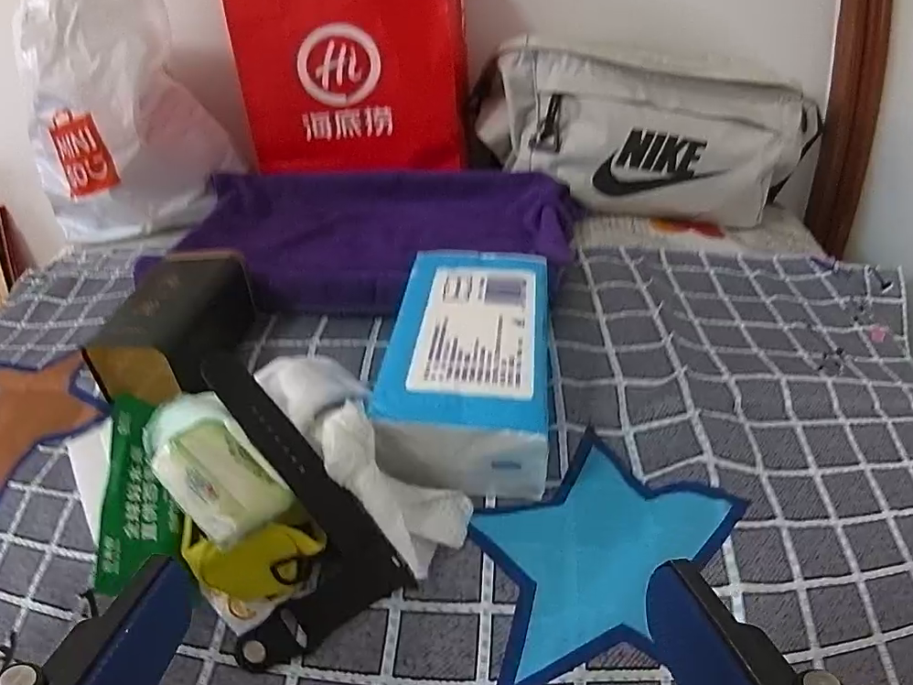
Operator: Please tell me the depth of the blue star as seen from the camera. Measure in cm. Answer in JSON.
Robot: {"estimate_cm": 26.5}
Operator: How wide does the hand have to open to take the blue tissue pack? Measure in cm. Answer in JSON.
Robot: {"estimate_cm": 8.7}
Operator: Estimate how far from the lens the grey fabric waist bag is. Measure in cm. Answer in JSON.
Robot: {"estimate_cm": 47.2}
